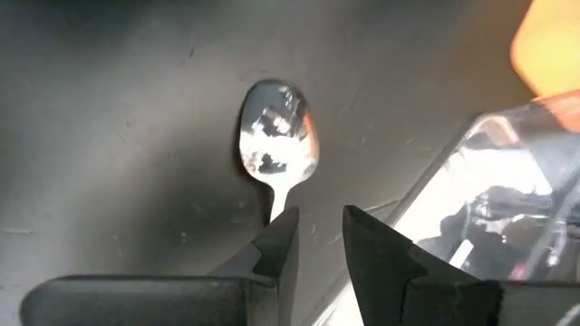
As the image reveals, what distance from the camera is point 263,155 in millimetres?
151

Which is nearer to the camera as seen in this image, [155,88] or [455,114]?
[155,88]

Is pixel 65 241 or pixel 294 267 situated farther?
pixel 65 241

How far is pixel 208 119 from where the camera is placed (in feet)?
0.49

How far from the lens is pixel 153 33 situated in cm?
13.9

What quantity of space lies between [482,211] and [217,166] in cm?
19.8

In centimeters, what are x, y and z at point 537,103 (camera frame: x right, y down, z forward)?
(20.2, -5.2, 23.9)

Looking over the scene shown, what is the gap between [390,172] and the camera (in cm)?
19.0

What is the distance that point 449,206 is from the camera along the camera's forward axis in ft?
0.68

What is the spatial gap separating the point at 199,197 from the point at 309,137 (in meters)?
0.07

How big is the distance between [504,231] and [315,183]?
0.558 ft

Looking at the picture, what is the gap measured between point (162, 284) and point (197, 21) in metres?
0.14

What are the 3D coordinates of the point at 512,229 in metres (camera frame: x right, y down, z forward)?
(0.177, 0.051, 0.233)

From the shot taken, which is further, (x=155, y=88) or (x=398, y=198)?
(x=398, y=198)

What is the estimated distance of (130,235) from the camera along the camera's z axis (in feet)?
0.45

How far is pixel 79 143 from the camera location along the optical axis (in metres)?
0.13

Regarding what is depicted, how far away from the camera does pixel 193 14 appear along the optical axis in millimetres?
146

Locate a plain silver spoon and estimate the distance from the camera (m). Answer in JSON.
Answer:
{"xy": [276, 146], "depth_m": 0.152}
